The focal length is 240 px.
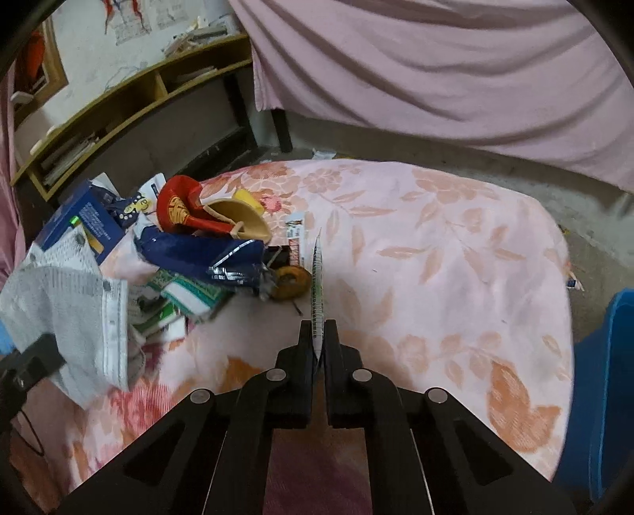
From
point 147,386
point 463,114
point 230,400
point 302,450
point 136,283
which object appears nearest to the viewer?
point 230,400

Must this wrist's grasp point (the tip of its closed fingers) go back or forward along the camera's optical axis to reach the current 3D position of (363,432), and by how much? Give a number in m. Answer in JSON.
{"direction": "back", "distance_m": 0.043}

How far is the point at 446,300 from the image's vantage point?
0.128 m

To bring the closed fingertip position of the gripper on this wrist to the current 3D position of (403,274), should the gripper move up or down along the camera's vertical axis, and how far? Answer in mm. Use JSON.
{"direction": "up", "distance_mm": 30}

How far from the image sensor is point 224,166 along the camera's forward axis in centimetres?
125.6

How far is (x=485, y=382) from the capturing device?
0.290 ft

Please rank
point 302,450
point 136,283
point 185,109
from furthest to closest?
point 185,109
point 136,283
point 302,450

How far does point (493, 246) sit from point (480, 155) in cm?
92.5

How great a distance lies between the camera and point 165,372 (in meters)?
0.110

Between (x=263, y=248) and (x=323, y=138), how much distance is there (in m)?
1.174

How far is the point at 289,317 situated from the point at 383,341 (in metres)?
0.053

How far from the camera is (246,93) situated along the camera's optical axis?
1.065 meters

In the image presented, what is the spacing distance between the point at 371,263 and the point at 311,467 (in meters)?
0.124

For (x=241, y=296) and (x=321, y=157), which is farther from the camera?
(x=321, y=157)

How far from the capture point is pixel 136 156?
0.820m

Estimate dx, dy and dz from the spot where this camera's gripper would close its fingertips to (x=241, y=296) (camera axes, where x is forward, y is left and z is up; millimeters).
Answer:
(16, 46, 17)

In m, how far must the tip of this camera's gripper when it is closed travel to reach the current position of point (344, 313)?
0.020

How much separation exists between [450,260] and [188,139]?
52.10 inches

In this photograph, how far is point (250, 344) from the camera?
12.1cm

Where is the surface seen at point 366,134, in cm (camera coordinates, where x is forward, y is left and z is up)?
(97.9, -23.7, 59.5)

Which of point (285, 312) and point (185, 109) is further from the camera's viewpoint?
point (185, 109)

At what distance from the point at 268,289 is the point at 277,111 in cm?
124.1

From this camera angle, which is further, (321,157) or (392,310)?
(321,157)

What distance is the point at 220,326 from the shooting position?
0.129 meters

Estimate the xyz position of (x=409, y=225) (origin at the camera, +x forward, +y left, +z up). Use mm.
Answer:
(164, -68, 28)

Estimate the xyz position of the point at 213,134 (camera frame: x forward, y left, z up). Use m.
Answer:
(1.137, 0.563, 0.727)

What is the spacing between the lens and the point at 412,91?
630 millimetres
